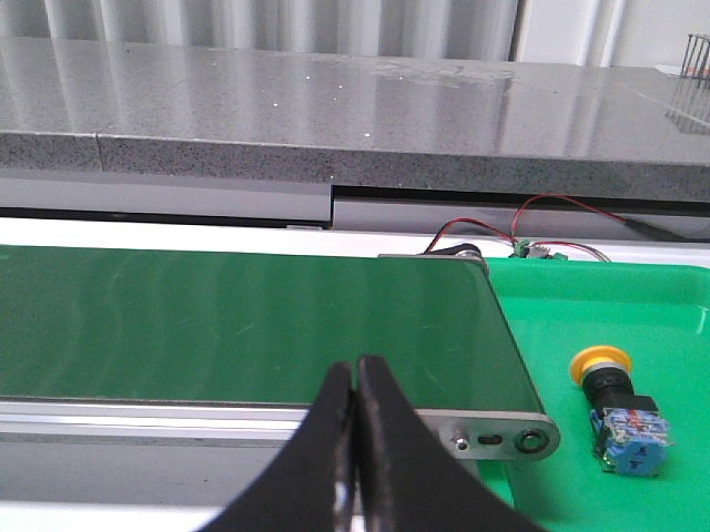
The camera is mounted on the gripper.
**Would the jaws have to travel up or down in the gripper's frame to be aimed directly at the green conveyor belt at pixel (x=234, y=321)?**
Move down.

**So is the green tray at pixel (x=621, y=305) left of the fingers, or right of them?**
That's right.

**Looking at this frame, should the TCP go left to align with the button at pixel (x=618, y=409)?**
No

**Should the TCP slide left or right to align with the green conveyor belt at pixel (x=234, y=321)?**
Confirmed: left.

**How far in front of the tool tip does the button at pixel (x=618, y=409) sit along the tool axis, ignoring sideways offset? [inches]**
6.6 in along the approach axis.

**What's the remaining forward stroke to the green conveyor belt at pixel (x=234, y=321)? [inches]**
Something like 7.2 in.

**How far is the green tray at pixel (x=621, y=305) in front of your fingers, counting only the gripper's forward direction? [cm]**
Still 32.5 cm.

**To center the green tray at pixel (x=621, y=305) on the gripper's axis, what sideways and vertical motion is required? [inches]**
It's 8.8 in to the right and 5.3 in down.

